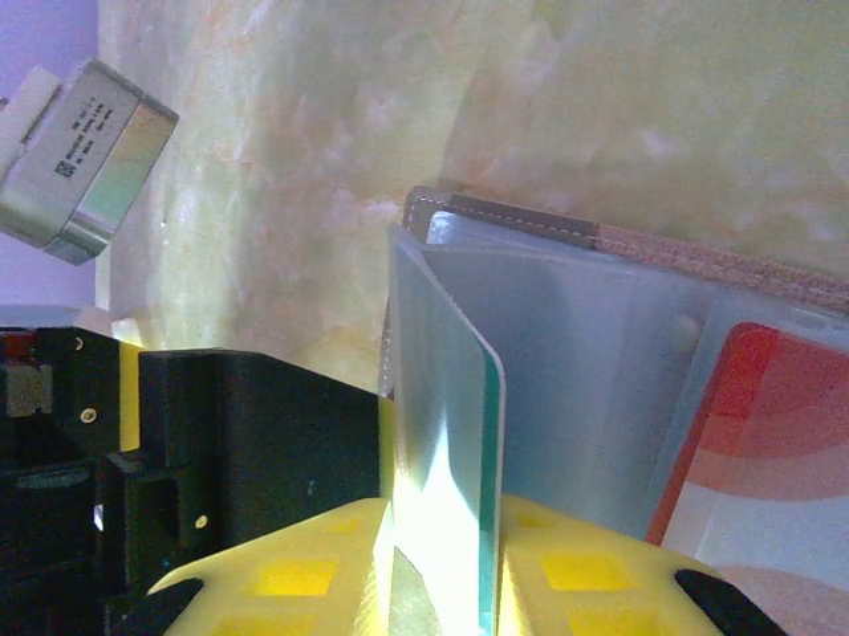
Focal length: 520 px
You point straight at the red card at (755, 437) after moving 4.9 centimetres to the right and 2.2 centimetres up.
You point straight at the open holder at (598, 384) after moving 3.1 centimetres to the right and 1.8 centimetres up.
